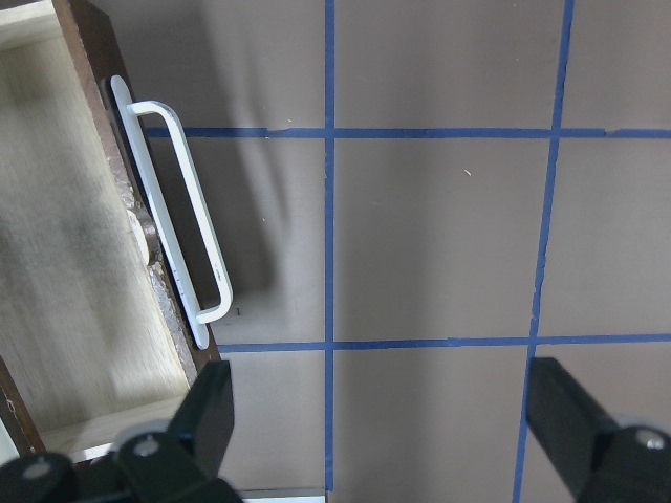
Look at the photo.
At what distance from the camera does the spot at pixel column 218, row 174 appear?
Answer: about 50.2 cm
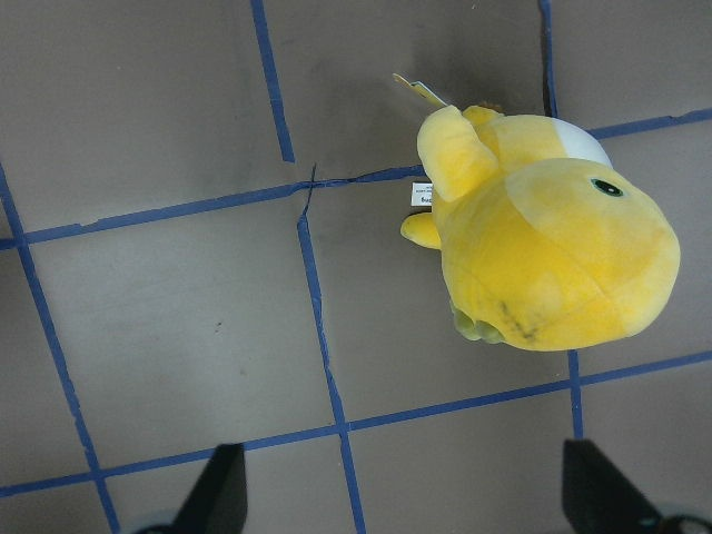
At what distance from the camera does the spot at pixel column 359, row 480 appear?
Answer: about 51.9 cm
